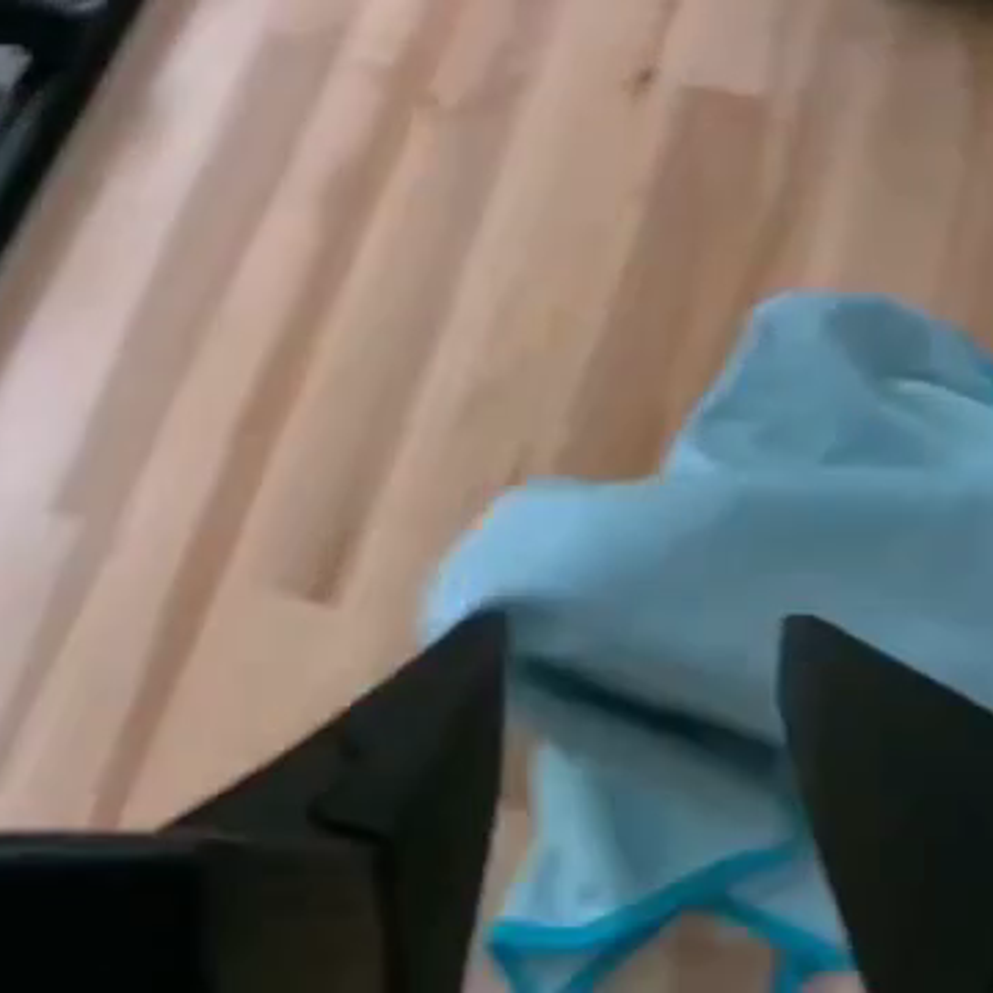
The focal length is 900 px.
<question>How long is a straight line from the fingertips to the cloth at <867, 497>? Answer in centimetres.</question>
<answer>17.0 centimetres</answer>
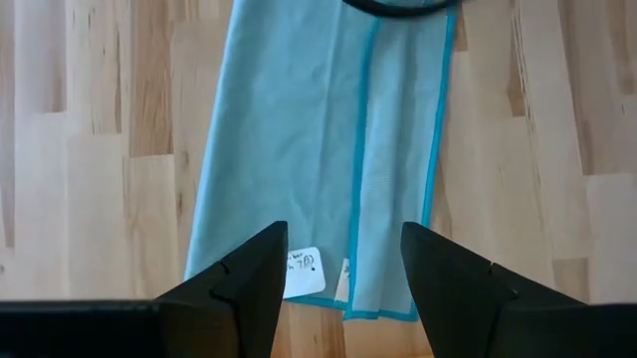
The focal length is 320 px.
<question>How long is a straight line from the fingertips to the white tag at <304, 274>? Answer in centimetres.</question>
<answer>16.5 centimetres</answer>
